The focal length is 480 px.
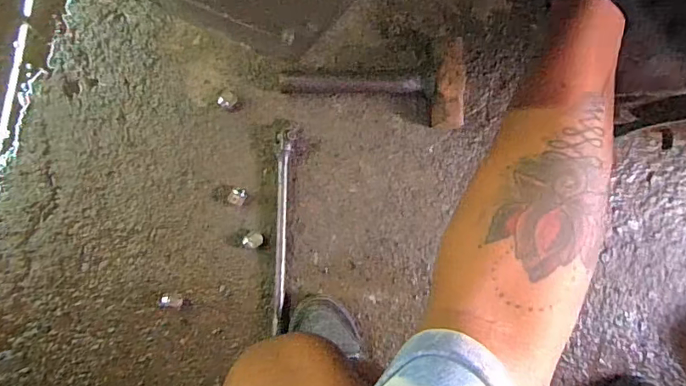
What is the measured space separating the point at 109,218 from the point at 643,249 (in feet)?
2.541

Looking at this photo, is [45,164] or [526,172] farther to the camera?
[45,164]

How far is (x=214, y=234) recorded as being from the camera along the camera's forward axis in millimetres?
669

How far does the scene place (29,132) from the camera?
65.7 centimetres

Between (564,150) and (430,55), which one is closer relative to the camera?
(564,150)

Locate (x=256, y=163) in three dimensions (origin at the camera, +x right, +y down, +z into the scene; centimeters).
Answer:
(-12.3, -4.2, 67.8)

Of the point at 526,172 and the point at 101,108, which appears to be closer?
the point at 526,172

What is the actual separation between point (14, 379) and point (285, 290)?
1.227ft

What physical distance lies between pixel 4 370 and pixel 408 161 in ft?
2.007

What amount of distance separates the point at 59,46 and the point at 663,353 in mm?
971

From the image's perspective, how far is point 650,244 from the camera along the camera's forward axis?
712 millimetres

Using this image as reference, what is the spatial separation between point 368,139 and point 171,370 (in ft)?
1.382

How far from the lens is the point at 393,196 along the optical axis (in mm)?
691

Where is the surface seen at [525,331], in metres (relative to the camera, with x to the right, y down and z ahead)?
(0.102, 0.078, 0.267)

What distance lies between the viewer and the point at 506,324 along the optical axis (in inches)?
10.55

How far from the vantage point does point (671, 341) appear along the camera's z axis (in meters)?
0.704

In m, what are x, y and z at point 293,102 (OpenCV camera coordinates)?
(-0.071, -0.129, 0.678)

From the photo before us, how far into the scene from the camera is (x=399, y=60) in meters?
0.703

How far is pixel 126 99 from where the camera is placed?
670mm

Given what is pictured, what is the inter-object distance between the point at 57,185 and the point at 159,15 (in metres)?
0.275

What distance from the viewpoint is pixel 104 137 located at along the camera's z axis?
659 millimetres
